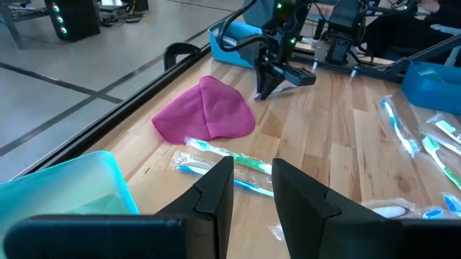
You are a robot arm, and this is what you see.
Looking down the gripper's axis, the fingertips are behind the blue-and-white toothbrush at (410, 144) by 28.3 cm.
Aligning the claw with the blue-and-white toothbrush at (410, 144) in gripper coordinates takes 30.8 cm to the right and 10.8 cm down.
